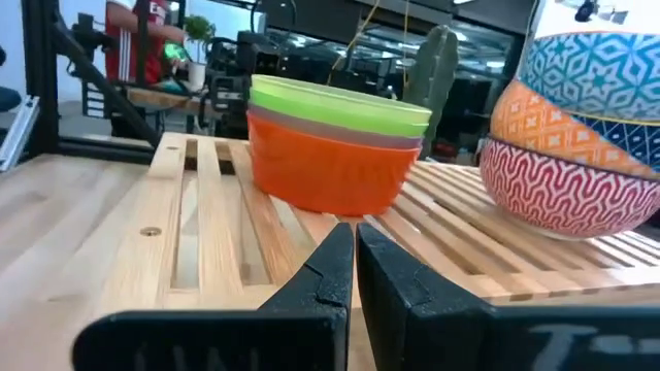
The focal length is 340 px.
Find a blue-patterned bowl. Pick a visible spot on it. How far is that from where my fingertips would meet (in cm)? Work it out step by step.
Where the fingertips would meet: at (361, 241), depth ≈ 10.9 cm
Blue-patterned bowl: at (592, 70), depth ≈ 19.6 cm
Ahead = object depth − fingertip depth = 19.6 − 10.9 = 8.7 cm
Right of the fingertips ≈ 14.4 cm
Down from the fingertips ≈ -8.5 cm
Straight-line distance = √(ahead² + right² + down²) = √(8.7² + 14.4² + (-8.5)²) = 18.8 cm
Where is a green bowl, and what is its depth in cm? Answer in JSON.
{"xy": [333, 106], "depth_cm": 17.0}
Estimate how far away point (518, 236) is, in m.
0.23
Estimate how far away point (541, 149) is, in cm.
21.8
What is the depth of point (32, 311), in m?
0.29
